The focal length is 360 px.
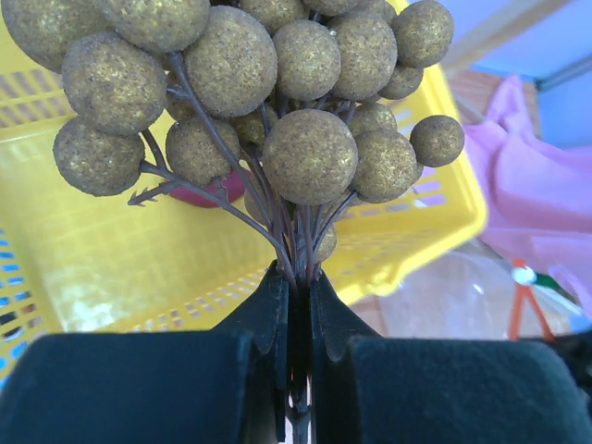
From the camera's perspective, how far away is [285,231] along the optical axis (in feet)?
0.40

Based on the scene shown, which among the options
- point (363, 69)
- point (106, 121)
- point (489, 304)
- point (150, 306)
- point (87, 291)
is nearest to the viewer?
point (106, 121)

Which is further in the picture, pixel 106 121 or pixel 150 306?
pixel 150 306

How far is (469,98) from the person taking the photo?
0.72 m

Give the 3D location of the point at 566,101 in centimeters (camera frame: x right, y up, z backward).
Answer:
(59.7, 28.0, -80.5)

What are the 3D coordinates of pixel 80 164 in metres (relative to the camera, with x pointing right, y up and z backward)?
(-0.059, 0.016, -0.096)

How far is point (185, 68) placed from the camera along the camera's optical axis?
0.09 m

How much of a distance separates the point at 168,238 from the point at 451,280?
0.48 meters

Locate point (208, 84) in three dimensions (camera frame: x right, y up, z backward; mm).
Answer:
(-24, 36, -93)

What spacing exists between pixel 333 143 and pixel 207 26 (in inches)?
1.69

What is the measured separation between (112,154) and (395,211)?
353 mm

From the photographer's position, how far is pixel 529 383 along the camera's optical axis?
3.2 cm

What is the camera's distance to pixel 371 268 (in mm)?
306

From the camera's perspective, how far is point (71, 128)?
9.6cm

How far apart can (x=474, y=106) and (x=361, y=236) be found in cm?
46.2

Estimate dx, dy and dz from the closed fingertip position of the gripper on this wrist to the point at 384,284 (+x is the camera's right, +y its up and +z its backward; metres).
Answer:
(0.066, -0.028, -0.135)

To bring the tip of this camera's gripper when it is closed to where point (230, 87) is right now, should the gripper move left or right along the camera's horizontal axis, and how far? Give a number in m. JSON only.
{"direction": "left", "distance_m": 0.018}

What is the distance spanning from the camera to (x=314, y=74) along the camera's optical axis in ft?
0.33

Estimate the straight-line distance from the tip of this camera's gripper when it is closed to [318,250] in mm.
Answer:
27

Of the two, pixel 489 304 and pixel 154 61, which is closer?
pixel 154 61

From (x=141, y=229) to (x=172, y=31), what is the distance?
39.4 cm

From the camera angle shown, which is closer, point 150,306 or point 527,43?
point 150,306

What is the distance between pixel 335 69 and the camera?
10.4 centimetres

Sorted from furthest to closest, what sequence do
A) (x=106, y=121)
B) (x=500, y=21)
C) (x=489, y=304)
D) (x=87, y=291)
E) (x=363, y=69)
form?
(x=489, y=304) > (x=87, y=291) > (x=500, y=21) > (x=363, y=69) > (x=106, y=121)

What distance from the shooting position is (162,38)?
3.20 inches

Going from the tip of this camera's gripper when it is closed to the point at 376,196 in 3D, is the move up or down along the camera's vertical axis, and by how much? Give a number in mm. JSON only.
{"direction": "up", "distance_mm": 28}

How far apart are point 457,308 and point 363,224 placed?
0.30 metres
